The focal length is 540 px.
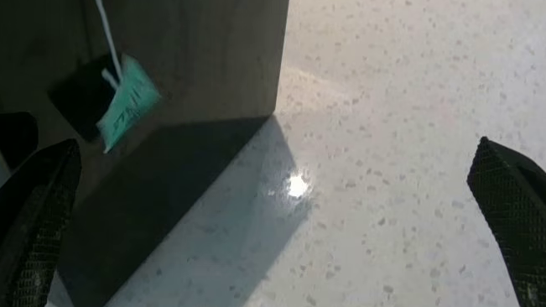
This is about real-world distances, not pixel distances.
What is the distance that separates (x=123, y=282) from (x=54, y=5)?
111mm

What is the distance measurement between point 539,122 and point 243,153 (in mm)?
139

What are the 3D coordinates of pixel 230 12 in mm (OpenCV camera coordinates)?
(-14, -44, 173)

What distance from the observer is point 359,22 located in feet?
1.008

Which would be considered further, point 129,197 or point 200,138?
point 200,138

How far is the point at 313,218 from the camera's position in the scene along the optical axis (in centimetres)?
21.5

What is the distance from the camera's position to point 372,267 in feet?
0.653

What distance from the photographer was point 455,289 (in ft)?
0.639

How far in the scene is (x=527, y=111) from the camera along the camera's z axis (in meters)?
0.266

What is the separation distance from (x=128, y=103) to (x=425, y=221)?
0.420ft

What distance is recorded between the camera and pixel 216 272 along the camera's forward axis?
0.195m

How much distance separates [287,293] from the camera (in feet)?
0.624

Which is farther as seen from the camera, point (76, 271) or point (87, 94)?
point (76, 271)

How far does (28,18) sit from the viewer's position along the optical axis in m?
0.103

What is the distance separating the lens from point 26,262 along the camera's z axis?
85 mm

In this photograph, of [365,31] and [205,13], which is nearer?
[205,13]

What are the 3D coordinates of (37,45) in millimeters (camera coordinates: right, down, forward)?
(-48, -22, 108)

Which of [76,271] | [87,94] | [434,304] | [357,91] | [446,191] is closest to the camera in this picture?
[87,94]

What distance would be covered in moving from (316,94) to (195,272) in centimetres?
11.2

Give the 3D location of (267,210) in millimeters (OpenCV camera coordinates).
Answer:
(-3, 23, 216)

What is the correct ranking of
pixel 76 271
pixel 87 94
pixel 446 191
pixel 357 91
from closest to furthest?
1. pixel 87 94
2. pixel 76 271
3. pixel 446 191
4. pixel 357 91

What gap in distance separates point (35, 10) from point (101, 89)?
0.029 m

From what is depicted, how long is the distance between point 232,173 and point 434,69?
125 millimetres
